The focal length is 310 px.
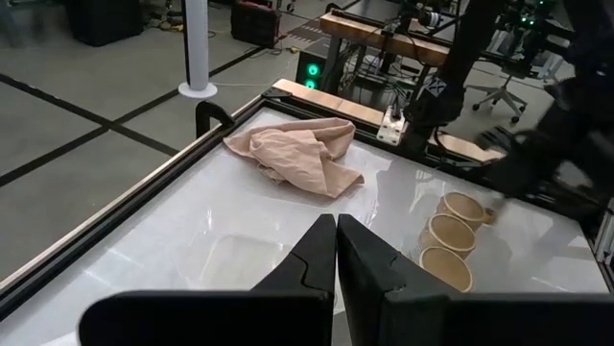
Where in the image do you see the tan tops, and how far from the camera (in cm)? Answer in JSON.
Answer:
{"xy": [445, 254], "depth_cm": 34.4}

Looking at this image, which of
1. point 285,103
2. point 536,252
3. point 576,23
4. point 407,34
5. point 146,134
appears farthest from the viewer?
point 146,134

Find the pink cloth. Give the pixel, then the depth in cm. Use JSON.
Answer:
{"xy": [298, 153], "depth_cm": 54.8}

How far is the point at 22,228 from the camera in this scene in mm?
1338

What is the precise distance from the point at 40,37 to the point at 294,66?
7.655 feet

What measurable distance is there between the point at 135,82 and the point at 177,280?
2574 mm

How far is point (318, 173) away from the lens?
535mm

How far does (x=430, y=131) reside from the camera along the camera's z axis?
667mm

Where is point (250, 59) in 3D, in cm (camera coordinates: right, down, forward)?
(-60.5, -120.8, 321.6)

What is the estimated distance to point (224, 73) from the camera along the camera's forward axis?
2.86m

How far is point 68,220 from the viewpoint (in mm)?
1404

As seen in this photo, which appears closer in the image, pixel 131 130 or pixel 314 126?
pixel 314 126

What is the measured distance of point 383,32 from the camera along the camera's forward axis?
1666 millimetres

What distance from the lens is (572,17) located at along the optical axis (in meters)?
0.37

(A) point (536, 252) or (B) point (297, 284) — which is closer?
(B) point (297, 284)

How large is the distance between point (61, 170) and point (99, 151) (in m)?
0.22

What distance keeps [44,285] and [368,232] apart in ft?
1.43

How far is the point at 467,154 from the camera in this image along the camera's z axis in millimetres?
748

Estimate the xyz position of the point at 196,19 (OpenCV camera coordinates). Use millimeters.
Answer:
(-793, -1094, 2165)
